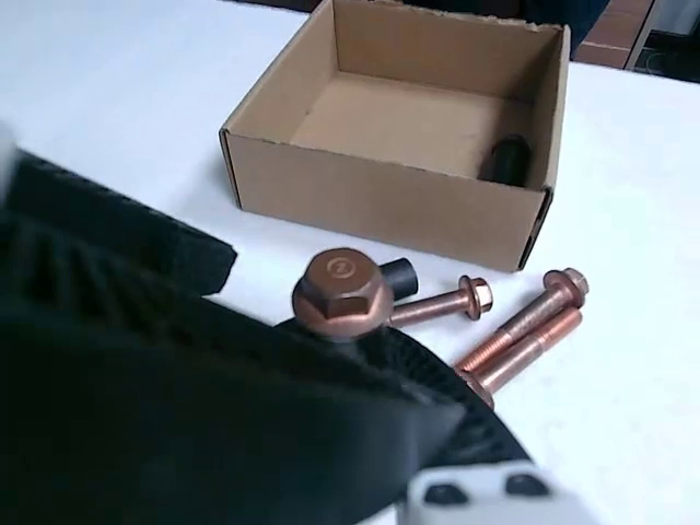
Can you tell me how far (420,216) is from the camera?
22.9cm

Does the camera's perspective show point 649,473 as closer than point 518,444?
No

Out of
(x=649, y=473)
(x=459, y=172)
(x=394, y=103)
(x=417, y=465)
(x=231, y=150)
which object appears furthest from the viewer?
(x=394, y=103)

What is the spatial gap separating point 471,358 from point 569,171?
0.149 meters

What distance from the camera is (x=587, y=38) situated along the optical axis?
3.412ft

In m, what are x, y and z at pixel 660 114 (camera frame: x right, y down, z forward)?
(0.196, -0.097, 0.324)

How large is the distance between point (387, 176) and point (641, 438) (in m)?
0.144

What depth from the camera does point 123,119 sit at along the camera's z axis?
1.051 feet

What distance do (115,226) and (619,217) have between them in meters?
0.251

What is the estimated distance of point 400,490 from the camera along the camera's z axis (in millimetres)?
73

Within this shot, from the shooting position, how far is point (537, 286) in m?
0.235

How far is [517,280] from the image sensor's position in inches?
9.31

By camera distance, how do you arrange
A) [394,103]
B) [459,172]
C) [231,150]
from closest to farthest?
[231,150] → [459,172] → [394,103]

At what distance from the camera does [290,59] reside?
0.905 ft

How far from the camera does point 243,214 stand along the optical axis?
0.869 feet

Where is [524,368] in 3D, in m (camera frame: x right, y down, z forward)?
(0.066, 0.042, 0.199)

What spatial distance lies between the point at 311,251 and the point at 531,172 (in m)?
0.117

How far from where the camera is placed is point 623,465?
7.15 inches

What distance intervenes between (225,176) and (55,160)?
0.105 m

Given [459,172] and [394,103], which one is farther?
[394,103]

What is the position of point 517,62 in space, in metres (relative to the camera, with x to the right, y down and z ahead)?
(0.099, -0.126, 0.312)

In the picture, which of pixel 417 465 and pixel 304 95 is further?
pixel 304 95
